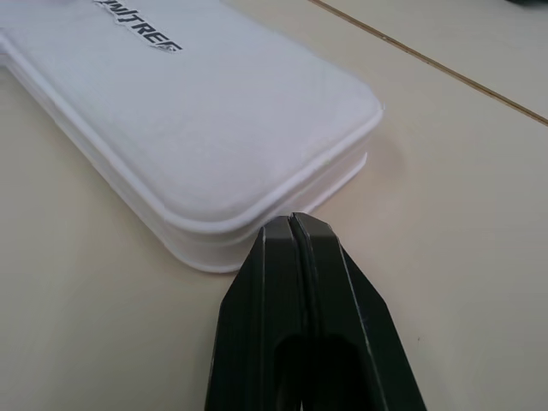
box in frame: yes
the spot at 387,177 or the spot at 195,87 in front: the spot at 195,87
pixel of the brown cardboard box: brown cardboard box not found
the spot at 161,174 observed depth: 8.4 centimeters
